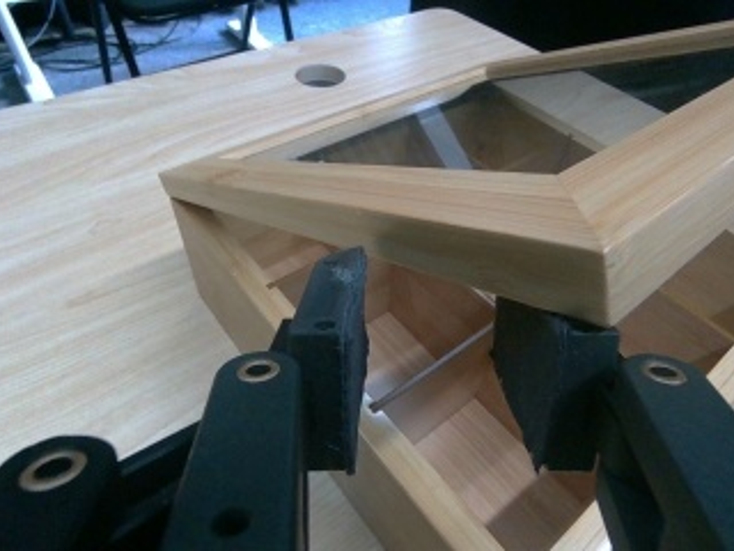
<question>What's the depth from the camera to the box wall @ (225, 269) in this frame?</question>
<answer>Depth: 21.9 cm.</answer>
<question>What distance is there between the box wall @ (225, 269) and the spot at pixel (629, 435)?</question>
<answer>My estimate is 18.3 cm.</answer>
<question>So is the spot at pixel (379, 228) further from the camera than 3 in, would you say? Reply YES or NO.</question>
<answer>YES</answer>
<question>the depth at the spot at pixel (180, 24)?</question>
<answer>Around 201.6 cm.</answer>
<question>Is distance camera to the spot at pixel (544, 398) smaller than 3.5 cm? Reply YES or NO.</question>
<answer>NO</answer>
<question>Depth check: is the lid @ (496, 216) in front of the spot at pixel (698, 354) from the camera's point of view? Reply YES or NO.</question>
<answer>YES</answer>
